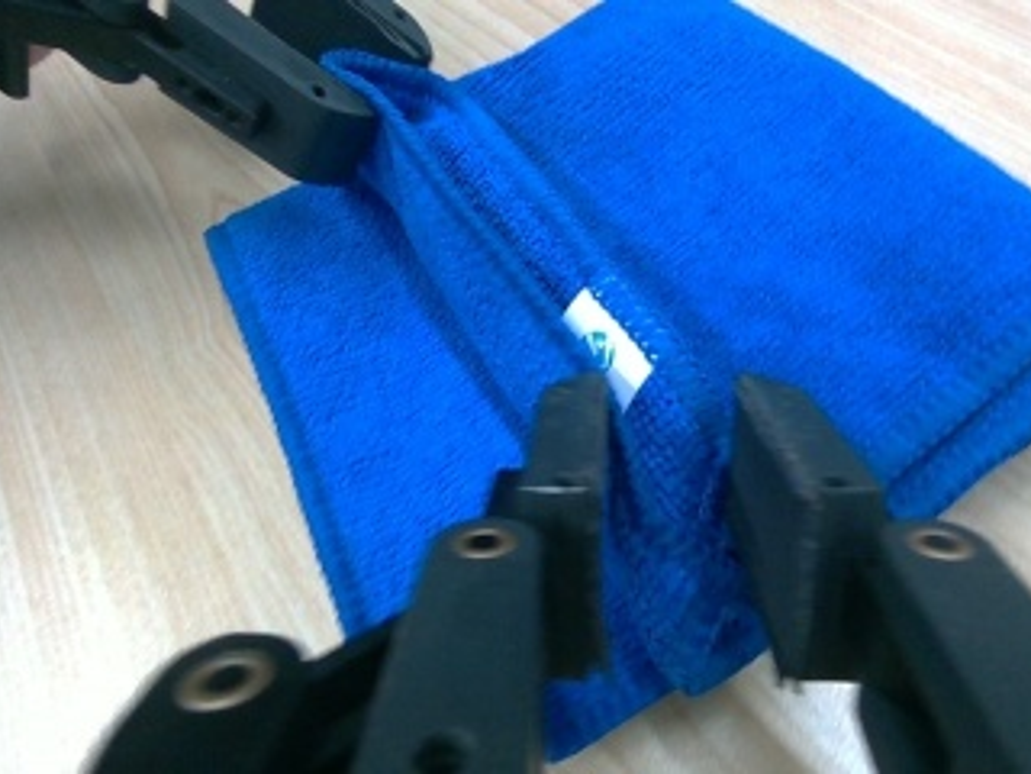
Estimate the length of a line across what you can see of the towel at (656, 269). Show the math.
Physical span ≈ 14.7 cm
Opposite edges: (309, 535), (885, 95)
Apparent span = √((885 − 309)² + (535 − 95)²) = 725 px
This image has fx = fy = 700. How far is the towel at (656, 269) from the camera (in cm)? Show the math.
Depth = focal length × physical span ÷ apparent span = 700 × 14.7 ÷ 725 = 14.2 cm
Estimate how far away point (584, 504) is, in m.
0.070
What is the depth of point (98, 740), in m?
0.127
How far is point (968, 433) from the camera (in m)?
0.106
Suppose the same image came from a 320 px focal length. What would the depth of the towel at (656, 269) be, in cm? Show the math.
Depth = focal length × physical span ÷ apparent span = 320 × 14.7 ÷ 725 = 6.5 cm
